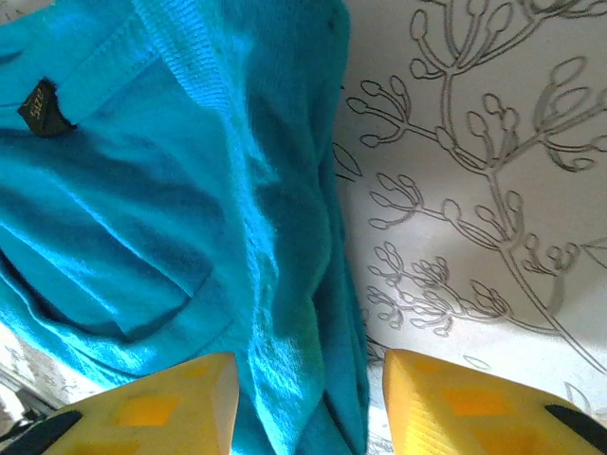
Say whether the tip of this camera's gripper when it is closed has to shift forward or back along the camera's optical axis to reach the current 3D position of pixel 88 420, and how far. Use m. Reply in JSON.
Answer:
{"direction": "back", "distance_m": 0.032}

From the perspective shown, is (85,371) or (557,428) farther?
(85,371)

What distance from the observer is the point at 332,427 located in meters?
0.11

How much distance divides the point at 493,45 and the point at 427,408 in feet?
0.23

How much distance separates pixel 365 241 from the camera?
4.21 inches

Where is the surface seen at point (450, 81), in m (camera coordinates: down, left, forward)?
(-0.031, -0.030, 0.078)

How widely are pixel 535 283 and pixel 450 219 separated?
0.03m

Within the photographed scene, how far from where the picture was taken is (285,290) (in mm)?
83

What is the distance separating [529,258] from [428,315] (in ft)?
0.11

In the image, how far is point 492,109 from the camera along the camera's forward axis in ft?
0.25

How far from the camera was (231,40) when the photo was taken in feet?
0.22

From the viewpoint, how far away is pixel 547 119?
7.2 cm

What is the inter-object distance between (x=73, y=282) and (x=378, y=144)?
12.7 centimetres

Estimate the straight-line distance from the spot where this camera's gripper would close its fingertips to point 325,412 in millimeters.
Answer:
20

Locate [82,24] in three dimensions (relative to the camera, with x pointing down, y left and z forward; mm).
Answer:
(-51, 56, 92)

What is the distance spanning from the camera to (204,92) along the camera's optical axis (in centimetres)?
8.4

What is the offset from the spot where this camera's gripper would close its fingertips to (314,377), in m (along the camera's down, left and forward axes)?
(0.002, -0.001, -0.002)

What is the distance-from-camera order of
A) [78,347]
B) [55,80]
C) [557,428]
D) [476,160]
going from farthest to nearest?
[78,347], [55,80], [476,160], [557,428]

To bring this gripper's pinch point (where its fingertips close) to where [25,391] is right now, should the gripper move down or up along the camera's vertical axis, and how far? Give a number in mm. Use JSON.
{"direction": "down", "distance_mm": 189}

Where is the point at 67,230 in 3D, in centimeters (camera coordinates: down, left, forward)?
(0.1, 8.3, 12.7)

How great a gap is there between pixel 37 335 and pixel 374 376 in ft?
0.49

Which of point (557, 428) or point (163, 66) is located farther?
point (163, 66)

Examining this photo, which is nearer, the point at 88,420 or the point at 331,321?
the point at 88,420

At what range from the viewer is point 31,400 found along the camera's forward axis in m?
0.49

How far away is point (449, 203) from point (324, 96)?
0.130 ft

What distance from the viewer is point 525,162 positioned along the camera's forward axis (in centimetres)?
7.7

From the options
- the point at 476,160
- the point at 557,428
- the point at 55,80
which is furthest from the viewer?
the point at 55,80
